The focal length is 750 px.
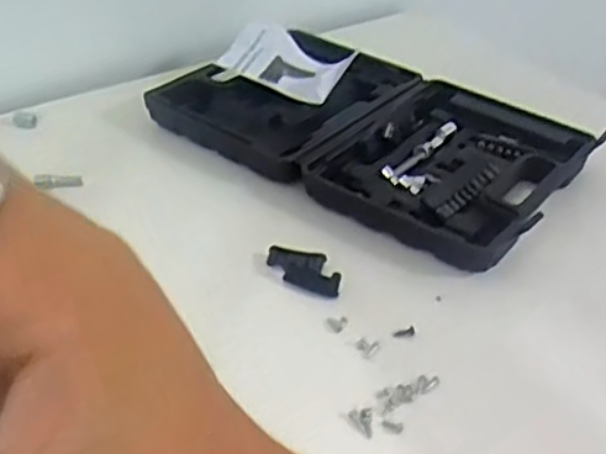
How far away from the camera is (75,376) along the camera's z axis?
0.416 ft

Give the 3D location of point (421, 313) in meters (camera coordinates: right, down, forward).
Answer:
(0.077, 0.057, 0.483)

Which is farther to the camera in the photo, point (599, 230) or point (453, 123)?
point (599, 230)

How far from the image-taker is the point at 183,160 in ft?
1.983

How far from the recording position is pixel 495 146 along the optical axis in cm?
60.7

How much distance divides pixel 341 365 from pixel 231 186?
0.188m

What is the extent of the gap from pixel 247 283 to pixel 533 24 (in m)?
1.127

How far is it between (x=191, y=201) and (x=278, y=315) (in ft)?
0.417

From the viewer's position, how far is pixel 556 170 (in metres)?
0.581

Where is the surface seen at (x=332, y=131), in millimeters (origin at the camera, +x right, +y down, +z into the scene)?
(25, -79, 620)

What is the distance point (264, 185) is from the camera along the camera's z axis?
58.1 cm

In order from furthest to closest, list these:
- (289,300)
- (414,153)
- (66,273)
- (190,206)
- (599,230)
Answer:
(599,230)
(414,153)
(190,206)
(289,300)
(66,273)

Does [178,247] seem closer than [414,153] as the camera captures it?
Yes

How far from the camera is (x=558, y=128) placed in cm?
62.2

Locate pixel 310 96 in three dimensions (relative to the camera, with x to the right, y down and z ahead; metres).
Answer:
(0.006, -0.113, 0.648)

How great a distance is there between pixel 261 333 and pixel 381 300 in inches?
3.28

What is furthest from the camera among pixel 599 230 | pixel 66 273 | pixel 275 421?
pixel 599 230

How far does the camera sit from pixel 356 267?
1.682 feet

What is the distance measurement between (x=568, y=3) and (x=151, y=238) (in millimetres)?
1108

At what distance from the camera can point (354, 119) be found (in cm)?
63.3

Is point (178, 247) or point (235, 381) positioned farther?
point (178, 247)

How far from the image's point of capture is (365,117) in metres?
0.629

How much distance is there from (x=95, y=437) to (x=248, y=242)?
0.404 meters
